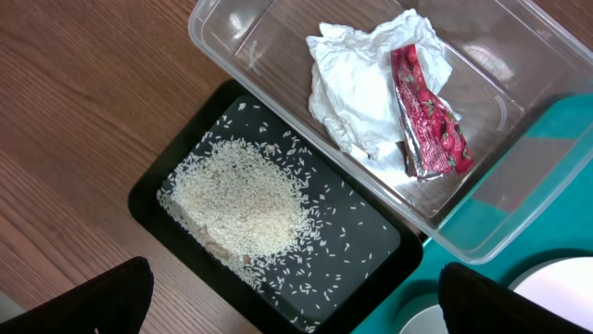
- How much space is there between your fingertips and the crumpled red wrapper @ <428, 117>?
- 240 millimetres.
